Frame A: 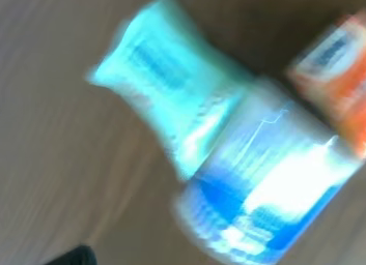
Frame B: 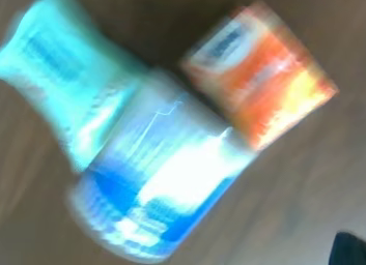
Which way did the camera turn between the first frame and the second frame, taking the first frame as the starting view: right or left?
Right

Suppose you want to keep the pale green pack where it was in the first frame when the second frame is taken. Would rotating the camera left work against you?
No

